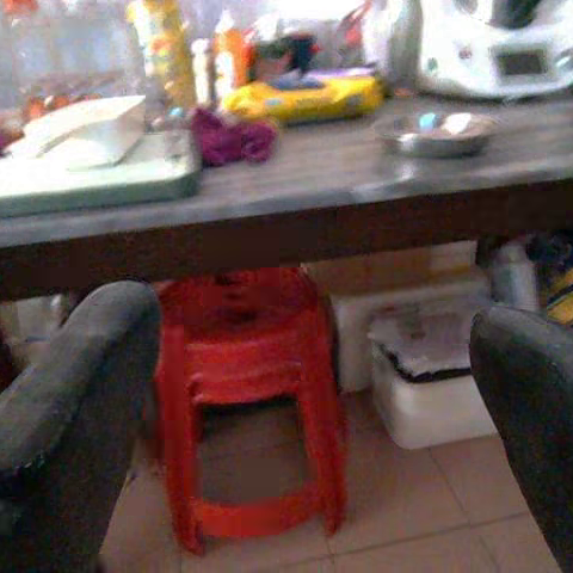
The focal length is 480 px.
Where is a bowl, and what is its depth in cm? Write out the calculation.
Pixel: (458, 140)
Edges: (379, 134), (492, 134)
Size in pixels = 492 - 379 = 113 px
True size ≈ 13.0 cm
Distance = focal length × true size / size in pixels = 480 × 13.0 / 113 = 55.2 cm
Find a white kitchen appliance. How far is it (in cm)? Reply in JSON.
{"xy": [485, 48], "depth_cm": 87.5}
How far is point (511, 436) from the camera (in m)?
0.09
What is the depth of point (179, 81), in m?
0.97
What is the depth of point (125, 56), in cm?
94.0
